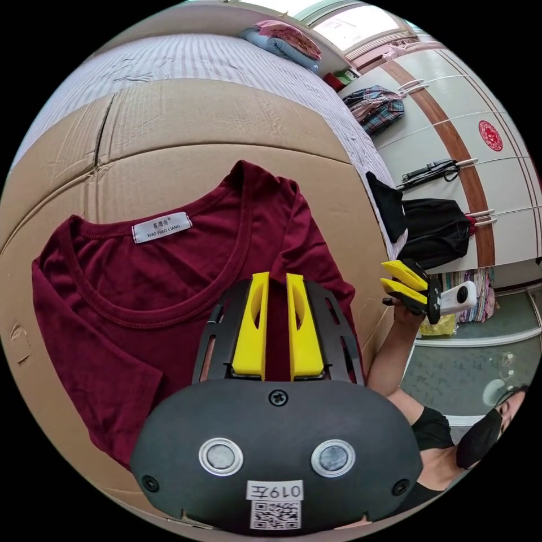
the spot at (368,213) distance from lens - 87cm
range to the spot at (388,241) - 104cm
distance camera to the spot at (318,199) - 58cm
